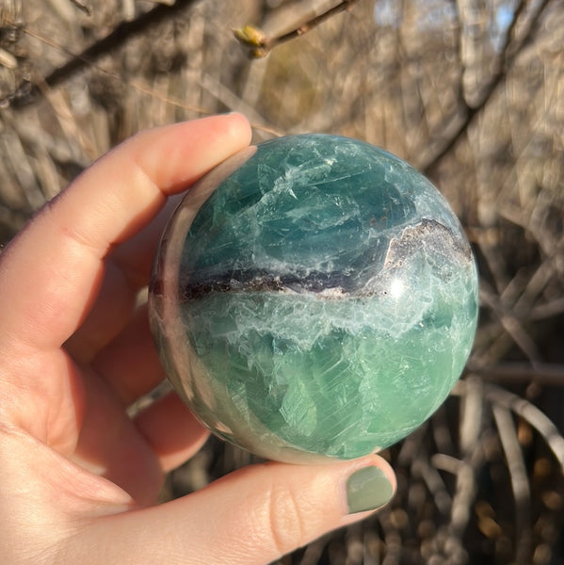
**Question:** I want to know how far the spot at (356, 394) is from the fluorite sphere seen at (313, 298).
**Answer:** 25 millimetres

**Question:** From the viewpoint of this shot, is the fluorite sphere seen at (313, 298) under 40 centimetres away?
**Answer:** yes

